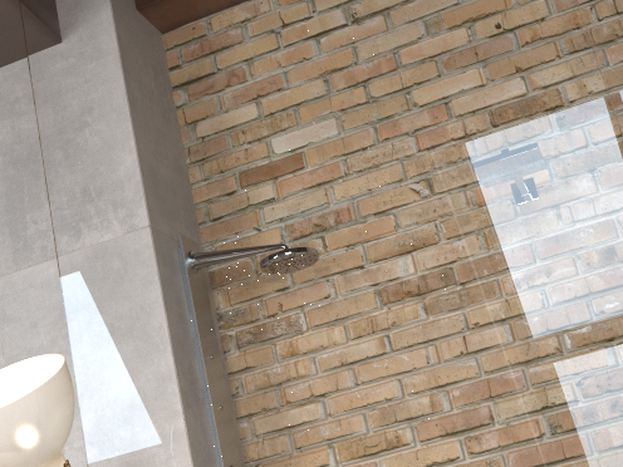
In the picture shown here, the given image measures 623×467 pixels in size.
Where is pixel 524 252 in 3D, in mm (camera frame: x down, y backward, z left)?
(43, -2455, -469)

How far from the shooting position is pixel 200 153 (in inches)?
110

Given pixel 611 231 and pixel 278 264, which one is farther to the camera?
pixel 278 264

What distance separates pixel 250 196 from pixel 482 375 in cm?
72

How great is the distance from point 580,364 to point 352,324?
20.3 inches

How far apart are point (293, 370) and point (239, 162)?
1.78 ft

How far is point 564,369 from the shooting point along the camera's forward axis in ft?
7.75

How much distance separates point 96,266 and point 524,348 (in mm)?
1091

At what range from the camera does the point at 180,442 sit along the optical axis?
260 cm

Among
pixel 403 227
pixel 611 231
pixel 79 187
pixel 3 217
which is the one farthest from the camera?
pixel 3 217

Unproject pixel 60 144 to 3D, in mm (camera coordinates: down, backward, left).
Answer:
(-233, -2932, 660)

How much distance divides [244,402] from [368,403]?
0.30 metres

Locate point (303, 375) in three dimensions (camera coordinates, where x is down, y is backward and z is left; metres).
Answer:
(0.33, -2.55, 0.02)

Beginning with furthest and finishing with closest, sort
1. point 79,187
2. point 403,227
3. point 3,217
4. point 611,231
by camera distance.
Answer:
point 3,217 → point 79,187 → point 403,227 → point 611,231

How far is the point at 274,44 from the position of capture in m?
2.80

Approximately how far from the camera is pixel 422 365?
2462 millimetres

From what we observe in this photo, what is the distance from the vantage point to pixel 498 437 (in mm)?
2369

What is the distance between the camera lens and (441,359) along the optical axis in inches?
96.6

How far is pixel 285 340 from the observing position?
8.48ft

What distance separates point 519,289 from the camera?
2.44m

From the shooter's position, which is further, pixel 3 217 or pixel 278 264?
pixel 3 217

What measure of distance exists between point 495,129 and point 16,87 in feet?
6.34
